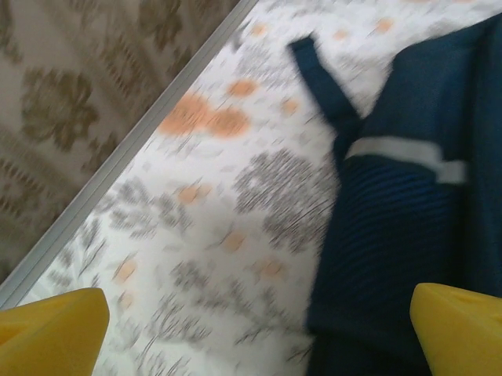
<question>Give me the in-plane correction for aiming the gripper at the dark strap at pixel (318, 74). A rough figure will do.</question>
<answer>right 51 mm and up 46 mm</answer>
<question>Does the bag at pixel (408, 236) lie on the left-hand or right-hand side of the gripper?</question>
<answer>right</answer>
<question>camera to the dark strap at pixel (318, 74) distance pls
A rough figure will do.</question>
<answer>roughly 254 mm</answer>
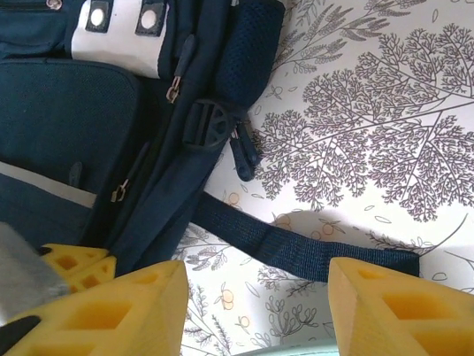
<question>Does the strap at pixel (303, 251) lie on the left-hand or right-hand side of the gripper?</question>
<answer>right</answer>
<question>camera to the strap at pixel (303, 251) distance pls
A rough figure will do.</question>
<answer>roughly 209 mm</answer>
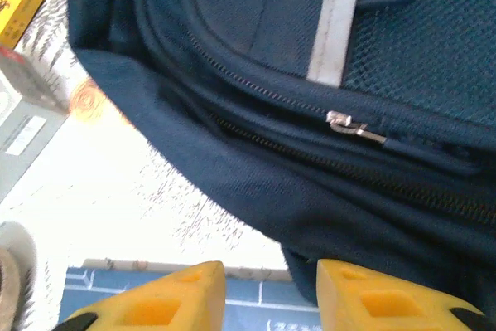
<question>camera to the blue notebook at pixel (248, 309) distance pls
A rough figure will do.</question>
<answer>roughly 140 mm</answer>
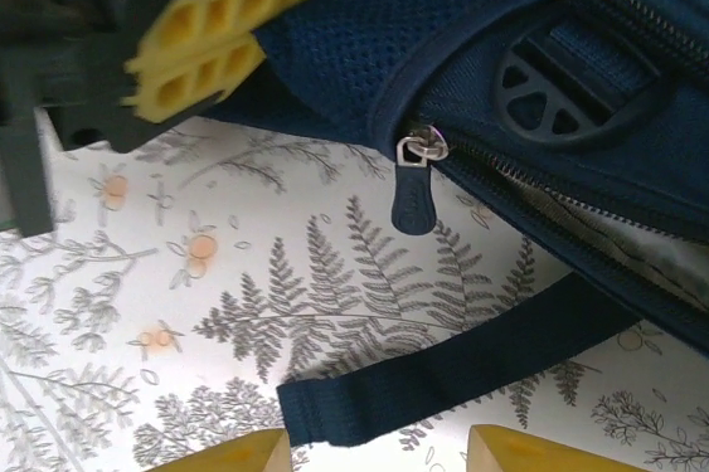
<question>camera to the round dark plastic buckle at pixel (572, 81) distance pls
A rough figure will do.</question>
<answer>roughly 119 mm</answer>
